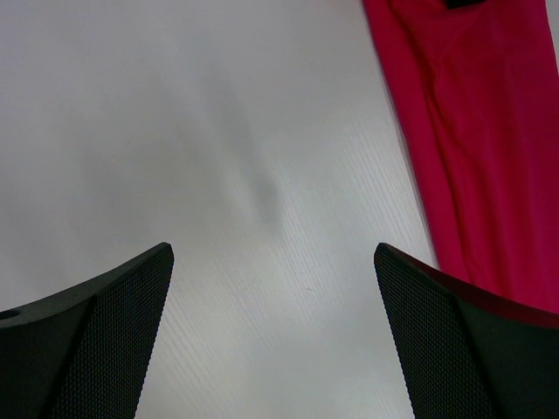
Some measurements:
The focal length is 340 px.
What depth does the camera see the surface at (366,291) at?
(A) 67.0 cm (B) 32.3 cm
(B)
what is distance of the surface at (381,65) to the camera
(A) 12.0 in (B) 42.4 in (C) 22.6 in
(A)
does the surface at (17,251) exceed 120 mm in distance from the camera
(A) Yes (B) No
(A)
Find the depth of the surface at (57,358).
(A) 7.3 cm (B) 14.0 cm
(A)
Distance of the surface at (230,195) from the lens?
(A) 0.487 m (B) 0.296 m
(B)
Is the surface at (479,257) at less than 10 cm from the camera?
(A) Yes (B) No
(B)
